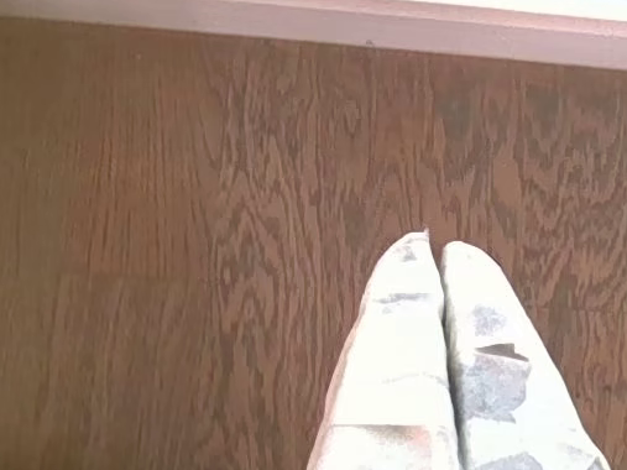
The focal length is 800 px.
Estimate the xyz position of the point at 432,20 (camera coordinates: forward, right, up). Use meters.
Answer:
(0.688, 0.101, 0.180)

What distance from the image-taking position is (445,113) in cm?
71.4

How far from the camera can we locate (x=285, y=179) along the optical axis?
27.60 inches

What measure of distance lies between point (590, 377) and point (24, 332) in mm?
478

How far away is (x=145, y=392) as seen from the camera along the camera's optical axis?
65.9cm

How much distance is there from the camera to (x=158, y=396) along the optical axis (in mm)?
658

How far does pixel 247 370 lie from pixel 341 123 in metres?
0.231

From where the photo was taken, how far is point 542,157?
70.3 centimetres

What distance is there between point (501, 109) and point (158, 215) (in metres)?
0.315

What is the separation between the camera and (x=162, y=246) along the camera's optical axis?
2.258 ft

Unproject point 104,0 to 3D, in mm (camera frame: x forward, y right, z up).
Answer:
(705, -176, 196)

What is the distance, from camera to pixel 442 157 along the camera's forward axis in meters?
0.704

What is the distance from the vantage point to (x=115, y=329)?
0.671m

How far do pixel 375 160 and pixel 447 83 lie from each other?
97mm

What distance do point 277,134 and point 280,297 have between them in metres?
0.145

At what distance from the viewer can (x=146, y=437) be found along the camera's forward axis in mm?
650

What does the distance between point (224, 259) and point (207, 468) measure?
0.574 feet

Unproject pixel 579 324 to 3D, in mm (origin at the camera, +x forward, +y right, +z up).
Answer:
(668, 229, -77)
